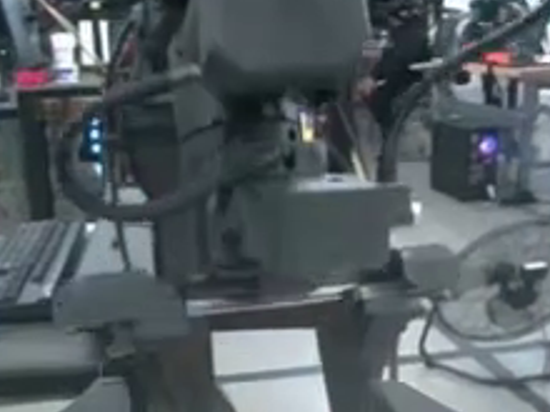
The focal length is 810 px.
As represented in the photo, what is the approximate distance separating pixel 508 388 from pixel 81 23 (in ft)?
10.190

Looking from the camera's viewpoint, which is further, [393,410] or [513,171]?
[513,171]

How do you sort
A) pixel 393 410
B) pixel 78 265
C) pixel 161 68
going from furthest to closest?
pixel 78 265
pixel 161 68
pixel 393 410

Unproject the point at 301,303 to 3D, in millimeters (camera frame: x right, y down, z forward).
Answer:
(11, 46, 377)

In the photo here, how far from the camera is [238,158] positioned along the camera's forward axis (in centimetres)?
34.8

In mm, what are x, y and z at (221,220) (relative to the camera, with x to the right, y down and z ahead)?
(-24, 7, 354)

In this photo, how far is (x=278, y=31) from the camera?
30.3cm

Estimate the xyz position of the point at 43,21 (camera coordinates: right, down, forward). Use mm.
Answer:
(-1206, -958, 4167)

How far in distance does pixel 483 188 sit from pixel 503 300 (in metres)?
2.722

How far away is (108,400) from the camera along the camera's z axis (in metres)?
0.094

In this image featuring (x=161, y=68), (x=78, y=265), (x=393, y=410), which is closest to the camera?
(x=393, y=410)

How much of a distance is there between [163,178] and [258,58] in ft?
1.067

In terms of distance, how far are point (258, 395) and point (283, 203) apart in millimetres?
2606

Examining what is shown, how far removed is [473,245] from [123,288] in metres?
2.847

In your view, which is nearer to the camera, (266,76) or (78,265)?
(266,76)

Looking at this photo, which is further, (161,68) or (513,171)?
(513,171)

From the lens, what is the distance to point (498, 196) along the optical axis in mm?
5648

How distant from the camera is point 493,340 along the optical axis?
3.119m

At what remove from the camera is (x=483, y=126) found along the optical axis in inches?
223.91

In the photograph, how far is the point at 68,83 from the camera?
12.831ft

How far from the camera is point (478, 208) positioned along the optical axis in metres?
5.495

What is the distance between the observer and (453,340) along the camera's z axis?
3.332m

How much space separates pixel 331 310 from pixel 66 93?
3.677 m
